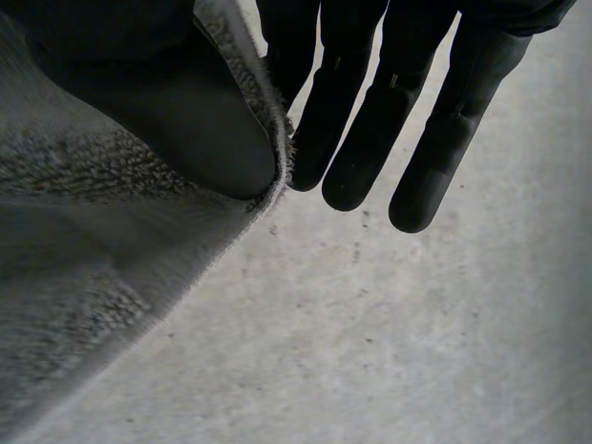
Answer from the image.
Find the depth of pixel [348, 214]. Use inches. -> 27 inches.
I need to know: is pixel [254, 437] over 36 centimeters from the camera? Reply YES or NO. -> YES.
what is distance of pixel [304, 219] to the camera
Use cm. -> 64 centimeters.
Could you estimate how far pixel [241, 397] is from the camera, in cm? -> 62 centimeters.
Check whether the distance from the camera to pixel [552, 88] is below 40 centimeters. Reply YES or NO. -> NO.
